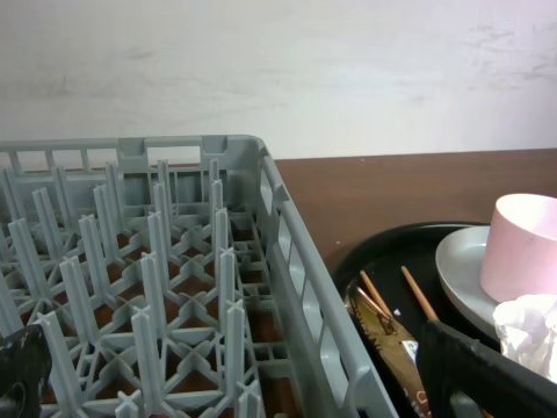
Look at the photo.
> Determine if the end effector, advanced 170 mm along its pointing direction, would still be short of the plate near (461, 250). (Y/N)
Y
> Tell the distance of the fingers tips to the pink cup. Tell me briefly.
Distance from the fingertips to the pink cup: 310 mm.
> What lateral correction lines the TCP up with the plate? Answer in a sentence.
The left-right offset of the plate with respect to the end effector is 232 mm to the right.
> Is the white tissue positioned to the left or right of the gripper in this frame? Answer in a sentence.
The side of the gripper that the white tissue is on is the right.
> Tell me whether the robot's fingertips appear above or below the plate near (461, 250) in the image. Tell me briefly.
The robot's fingertips appear below the plate near (461, 250) in the image.
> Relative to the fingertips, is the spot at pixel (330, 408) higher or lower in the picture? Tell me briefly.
The spot at pixel (330, 408) is lower in the picture.
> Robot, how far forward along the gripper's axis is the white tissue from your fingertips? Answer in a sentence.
The axial distance from the jaws to the white tissue is 122 mm.
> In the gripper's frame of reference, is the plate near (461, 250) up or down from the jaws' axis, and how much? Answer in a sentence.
The gripper's vertical error to the plate near (461, 250), expressed in its own frame, is 135 mm down.
